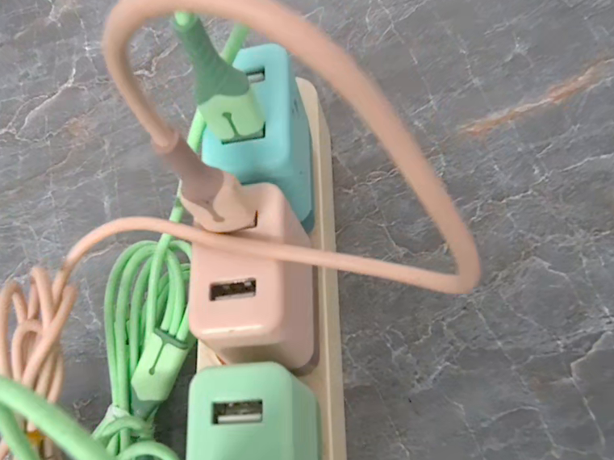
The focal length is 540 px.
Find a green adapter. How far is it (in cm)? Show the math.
Pixel: (250, 405)
Edges: (185, 459), (319, 459)
Apparent span = 319 − 185 = 134 px
Physical span ≈ 3.6 cm
Depth = focal length × physical span ÷ apparent span = 540 × 3.6 ÷ 134 = 14.5 cm
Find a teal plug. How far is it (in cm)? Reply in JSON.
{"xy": [272, 156], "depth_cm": 14.9}
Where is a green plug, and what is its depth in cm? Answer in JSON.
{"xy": [229, 106], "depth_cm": 14.1}
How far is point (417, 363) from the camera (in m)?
0.194
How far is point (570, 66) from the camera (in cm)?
21.5
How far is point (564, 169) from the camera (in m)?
0.203
